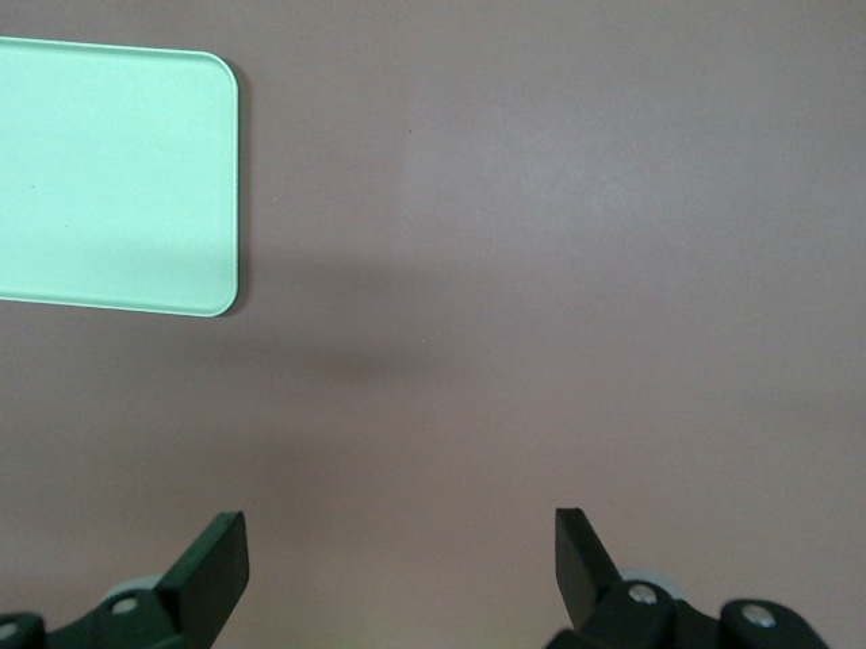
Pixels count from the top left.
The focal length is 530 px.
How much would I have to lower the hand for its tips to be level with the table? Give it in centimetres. 40.3 centimetres
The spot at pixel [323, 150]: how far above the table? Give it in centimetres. 0.0 centimetres
